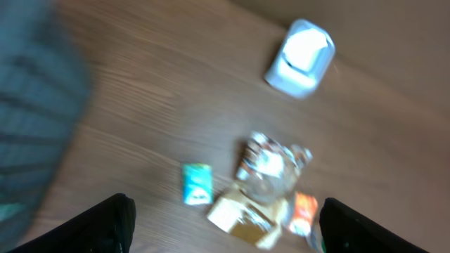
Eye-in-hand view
Prompt: How wide is the packet at pixel (197,194) from the gripper's point of view, in mm? Answer in a sentence.
Response: I'd say 52mm.

Prompt: distance from camera to the packet at pixel (197,194), in mm? Tell me briefly.
Response: 422mm or so.

Prompt: From the image, estimate how long the packet at pixel (197,194) really is. Answer in mm. Tell me briefly.
Response: 74mm.

